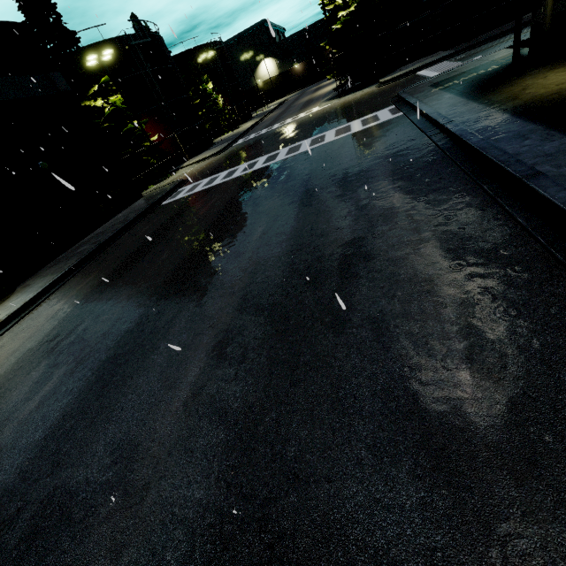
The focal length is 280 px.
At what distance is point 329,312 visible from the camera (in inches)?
179

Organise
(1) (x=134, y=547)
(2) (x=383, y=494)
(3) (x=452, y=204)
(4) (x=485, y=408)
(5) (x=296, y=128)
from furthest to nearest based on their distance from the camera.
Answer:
(5) (x=296, y=128)
(3) (x=452, y=204)
(1) (x=134, y=547)
(4) (x=485, y=408)
(2) (x=383, y=494)

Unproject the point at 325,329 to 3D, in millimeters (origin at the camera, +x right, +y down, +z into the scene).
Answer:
(638, 705, 4297)

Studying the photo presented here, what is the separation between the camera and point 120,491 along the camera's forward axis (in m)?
3.46

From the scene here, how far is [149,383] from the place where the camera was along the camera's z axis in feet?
15.9

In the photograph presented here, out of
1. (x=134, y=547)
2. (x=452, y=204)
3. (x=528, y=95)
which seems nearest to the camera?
(x=134, y=547)

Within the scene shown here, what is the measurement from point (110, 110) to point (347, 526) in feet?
103

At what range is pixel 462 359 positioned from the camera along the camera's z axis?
124 inches

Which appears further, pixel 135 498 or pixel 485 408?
pixel 135 498

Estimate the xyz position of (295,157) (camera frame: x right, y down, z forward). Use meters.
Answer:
(0.64, -6.26, 14.16)

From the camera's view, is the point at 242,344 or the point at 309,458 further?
the point at 242,344

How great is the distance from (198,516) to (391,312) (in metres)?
3.34

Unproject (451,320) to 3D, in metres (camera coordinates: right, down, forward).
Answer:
(2.14, 0.48, 3.60)

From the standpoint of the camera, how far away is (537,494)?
215cm

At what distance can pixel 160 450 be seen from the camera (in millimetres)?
3703

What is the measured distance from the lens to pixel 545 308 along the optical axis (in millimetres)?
3268

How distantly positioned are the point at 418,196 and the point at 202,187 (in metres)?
14.3

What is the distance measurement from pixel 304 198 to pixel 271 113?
43.8 meters

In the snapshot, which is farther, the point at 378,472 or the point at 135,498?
the point at 135,498

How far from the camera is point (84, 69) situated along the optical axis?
23625mm

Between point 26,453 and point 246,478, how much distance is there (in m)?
4.15

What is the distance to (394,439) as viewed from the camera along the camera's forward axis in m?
2.79

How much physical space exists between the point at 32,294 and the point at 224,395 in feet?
39.3
